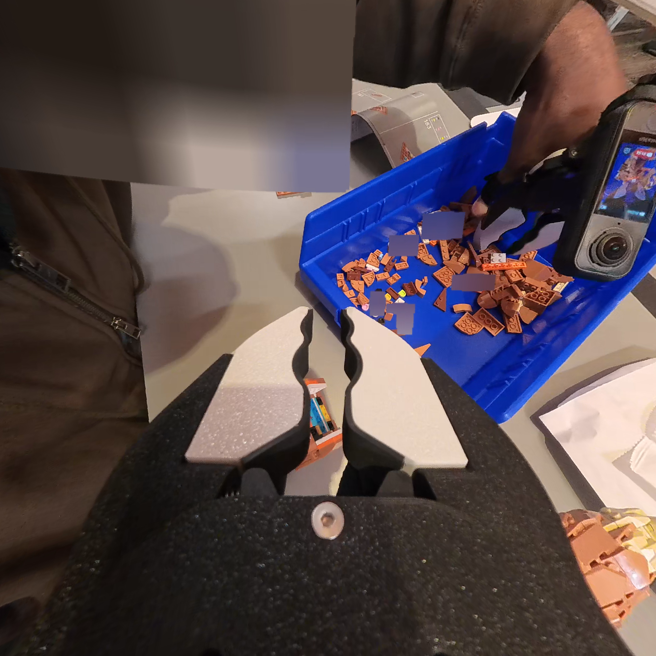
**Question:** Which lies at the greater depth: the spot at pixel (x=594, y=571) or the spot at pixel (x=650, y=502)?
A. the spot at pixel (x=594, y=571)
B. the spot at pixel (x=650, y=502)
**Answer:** B. the spot at pixel (x=650, y=502)

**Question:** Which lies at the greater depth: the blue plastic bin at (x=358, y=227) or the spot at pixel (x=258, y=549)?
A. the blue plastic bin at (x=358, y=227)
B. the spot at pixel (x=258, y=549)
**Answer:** A. the blue plastic bin at (x=358, y=227)

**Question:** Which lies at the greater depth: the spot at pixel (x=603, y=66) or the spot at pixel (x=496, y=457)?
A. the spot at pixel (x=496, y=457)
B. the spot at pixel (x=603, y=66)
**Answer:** B. the spot at pixel (x=603, y=66)

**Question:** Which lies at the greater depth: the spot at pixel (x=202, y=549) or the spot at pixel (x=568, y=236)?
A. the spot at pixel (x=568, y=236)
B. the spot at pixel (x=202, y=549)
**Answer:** A. the spot at pixel (x=568, y=236)

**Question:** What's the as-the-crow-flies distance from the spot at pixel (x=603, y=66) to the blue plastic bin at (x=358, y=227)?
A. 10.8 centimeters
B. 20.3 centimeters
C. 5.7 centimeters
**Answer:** B. 20.3 centimeters

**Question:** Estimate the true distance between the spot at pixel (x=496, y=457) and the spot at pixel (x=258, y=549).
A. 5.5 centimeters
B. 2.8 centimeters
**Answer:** A. 5.5 centimeters

